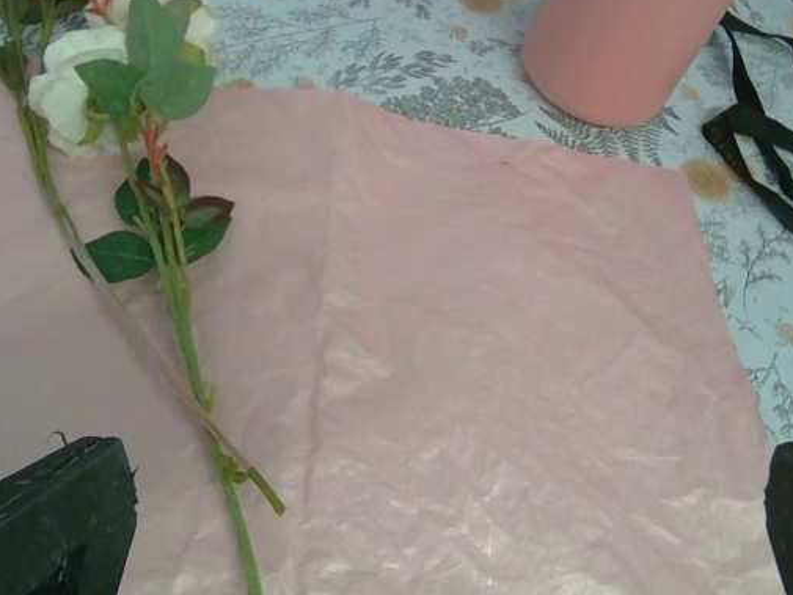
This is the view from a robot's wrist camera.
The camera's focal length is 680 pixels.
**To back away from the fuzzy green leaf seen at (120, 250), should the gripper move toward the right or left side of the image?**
right

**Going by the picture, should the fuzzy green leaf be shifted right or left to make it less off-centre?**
right

